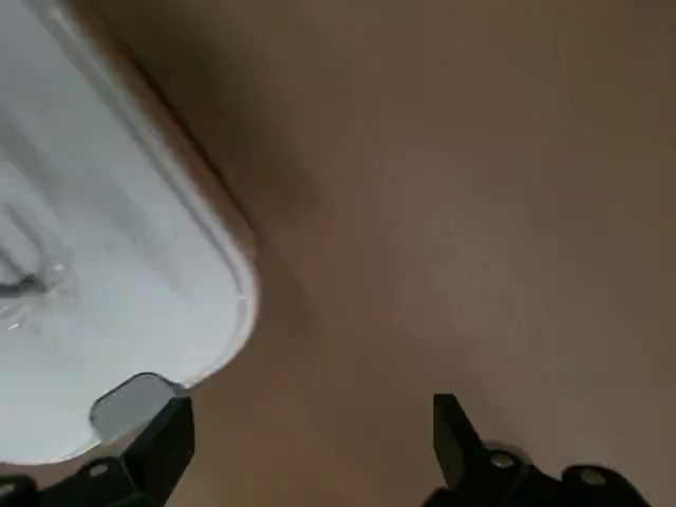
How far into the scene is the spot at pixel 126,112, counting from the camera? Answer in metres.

Roughly 0.23 m

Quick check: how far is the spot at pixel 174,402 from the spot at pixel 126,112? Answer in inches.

Roughly 7 in

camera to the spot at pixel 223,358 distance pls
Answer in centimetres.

Roughly 27 cm

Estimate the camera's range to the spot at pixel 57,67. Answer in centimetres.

Roughly 22 cm

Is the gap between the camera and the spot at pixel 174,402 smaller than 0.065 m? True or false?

False

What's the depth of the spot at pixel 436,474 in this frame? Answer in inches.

Roughly 14 in

